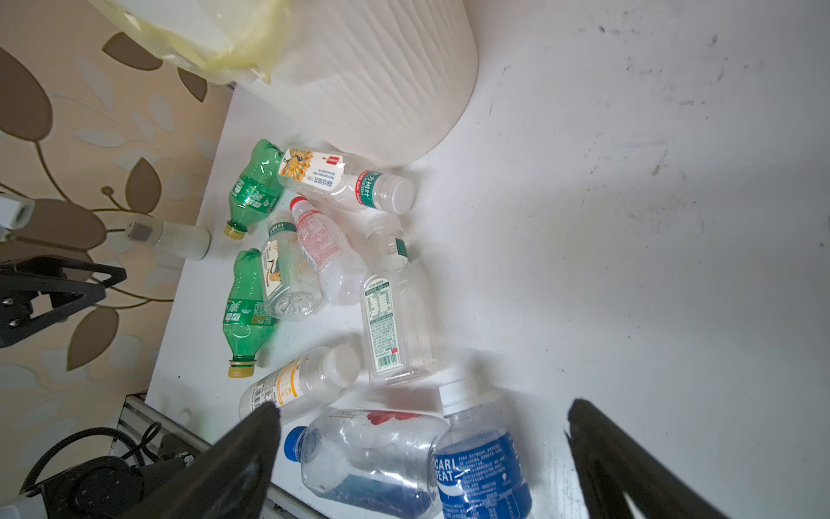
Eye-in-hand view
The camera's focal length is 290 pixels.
Input: A robot reported the white-capped bottle at (315,174) as the less distant object compared with the Pocari Sweat bottle at (482,485). Was that report accurate?
Output: No.
Input: Counting the Pocari Sweat bottle at (482,485) and the white-capped bottle at (315,174), how many lie further left in the image than the white-capped bottle at (315,174): one or none?
Output: None.
Input: If the Pocari Sweat bottle at (482,485) were picked up and set down right beside the white-capped bottle at (315,174), would it have moved mostly away from the camera or toward the camera?
Output: Away from the camera.
Input: Sweeping the gripper from the image's right edge toward its left edge, which object does it meet first, the white-capped bottle at (315,174) or the Pocari Sweat bottle at (482,485)?
Output: The Pocari Sweat bottle.
